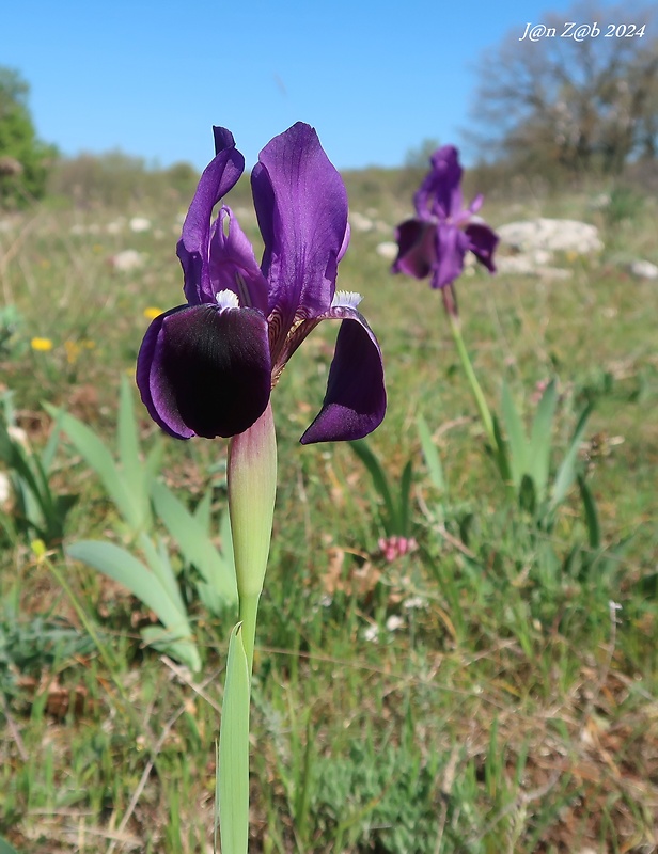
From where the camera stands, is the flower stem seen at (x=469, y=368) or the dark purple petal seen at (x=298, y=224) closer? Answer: dark purple petal
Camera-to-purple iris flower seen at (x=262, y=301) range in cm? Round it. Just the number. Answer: 29
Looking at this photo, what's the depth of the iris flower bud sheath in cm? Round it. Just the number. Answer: 29
